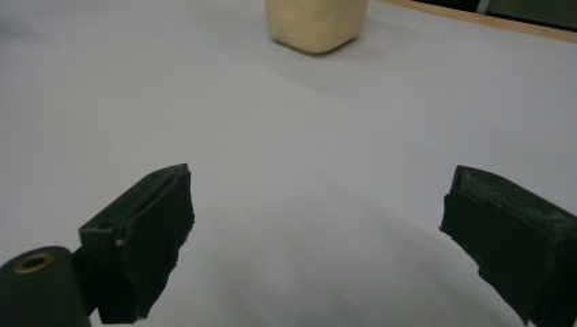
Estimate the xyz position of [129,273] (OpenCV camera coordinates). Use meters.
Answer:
(-0.031, 0.022, 0.058)

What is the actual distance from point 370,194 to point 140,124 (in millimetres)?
175

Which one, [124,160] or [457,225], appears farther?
[124,160]

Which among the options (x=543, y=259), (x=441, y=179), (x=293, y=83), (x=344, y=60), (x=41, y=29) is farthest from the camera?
(x=41, y=29)

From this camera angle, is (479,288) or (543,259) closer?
(543,259)

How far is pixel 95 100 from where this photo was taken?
24.9 centimetres

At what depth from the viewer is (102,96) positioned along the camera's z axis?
252 mm

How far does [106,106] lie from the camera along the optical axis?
0.24 meters

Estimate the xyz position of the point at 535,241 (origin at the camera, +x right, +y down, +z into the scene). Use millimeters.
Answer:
(52, 16, 61)

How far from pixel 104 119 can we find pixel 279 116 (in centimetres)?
13.7

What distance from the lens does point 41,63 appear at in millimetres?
296

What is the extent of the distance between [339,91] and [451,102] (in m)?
0.09

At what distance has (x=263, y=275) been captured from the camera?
0.14 meters

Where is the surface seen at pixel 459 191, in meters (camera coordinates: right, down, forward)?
(0.048, 0.008, 0.081)

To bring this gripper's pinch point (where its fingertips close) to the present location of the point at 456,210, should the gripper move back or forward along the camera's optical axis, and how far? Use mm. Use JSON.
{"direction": "back", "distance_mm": 29}

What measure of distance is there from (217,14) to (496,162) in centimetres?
34.9

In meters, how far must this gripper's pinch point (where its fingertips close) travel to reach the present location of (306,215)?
0.06

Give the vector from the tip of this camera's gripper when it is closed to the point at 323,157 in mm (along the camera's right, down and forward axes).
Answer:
(15, -13, 82)

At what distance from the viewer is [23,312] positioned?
0.153ft

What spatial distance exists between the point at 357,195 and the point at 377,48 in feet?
0.64

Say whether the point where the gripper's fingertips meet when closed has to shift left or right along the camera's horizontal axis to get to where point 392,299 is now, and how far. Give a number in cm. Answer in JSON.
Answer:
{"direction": "right", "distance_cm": 3.8}

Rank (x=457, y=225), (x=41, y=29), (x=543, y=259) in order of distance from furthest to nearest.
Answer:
(x=41, y=29)
(x=457, y=225)
(x=543, y=259)

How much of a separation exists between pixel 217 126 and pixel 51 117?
13.6cm

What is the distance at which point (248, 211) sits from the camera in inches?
6.55

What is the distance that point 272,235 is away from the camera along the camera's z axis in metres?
0.16

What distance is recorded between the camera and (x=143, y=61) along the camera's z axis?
29.3 centimetres

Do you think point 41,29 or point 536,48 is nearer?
point 536,48
